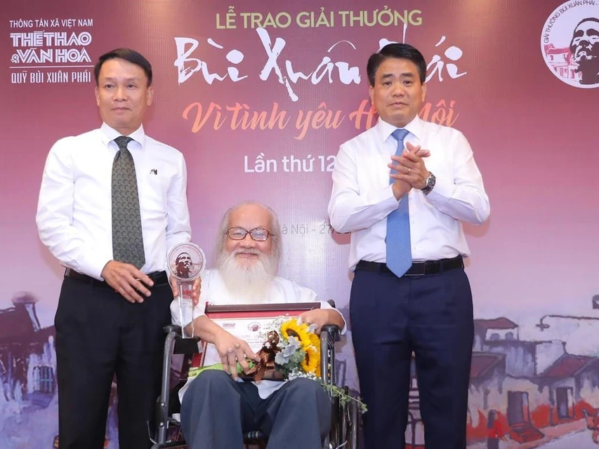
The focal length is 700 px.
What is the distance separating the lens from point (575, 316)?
389 centimetres

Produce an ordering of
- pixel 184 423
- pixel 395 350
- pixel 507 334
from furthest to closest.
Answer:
1. pixel 507 334
2. pixel 395 350
3. pixel 184 423

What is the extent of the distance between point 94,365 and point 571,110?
2879 millimetres

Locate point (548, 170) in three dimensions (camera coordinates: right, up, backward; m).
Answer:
(1.41, 0.31, -3.92)

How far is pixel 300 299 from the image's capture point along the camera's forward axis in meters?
3.40

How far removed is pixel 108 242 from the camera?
319 centimetres

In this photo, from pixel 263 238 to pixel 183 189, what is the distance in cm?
51

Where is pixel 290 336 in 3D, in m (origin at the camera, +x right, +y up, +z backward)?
(-0.04, -0.44, -2.73)

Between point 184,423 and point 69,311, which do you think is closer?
point 184,423

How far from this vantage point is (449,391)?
3048mm

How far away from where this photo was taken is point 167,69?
160 inches

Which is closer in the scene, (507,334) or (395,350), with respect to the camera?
(395,350)

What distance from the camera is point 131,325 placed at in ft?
10.3

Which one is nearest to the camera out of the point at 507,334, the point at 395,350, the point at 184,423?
the point at 184,423

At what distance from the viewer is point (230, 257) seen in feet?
10.9

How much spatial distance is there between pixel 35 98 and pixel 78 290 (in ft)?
4.98

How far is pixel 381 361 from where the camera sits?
3.10 m

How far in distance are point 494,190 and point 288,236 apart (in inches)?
47.8

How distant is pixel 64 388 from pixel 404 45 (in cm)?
220

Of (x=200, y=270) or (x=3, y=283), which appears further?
(x=3, y=283)

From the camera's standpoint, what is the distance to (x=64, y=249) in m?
3.06

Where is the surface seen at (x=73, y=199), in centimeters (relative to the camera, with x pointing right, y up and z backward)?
(-104, 11, -323)

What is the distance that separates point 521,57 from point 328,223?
146 centimetres
